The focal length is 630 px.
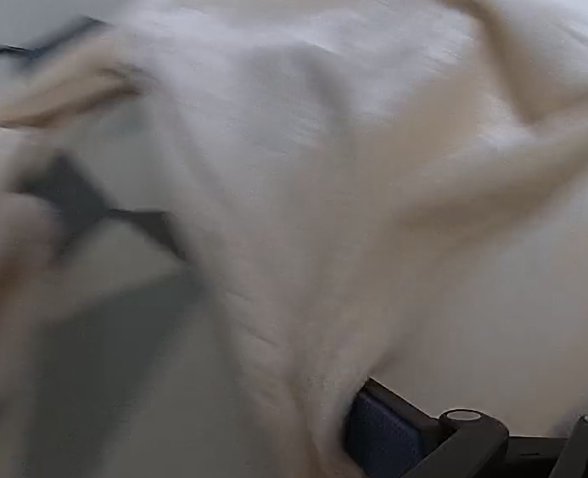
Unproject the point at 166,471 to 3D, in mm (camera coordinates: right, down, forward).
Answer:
(-40, 77, 198)

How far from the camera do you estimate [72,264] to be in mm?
303

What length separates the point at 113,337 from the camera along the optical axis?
0.251 metres

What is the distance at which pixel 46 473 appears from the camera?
0.218 m

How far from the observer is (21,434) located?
0.237 m

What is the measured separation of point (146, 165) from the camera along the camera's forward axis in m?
0.330

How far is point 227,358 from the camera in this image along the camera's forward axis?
218 mm

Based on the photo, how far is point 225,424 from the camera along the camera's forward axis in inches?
7.90

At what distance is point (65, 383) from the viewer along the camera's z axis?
0.246 meters

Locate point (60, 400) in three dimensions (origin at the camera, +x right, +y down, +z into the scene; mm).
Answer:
(-93, 67, 241)

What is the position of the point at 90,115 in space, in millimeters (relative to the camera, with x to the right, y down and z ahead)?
(-138, -86, 414)

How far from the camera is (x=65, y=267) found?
30.6 cm
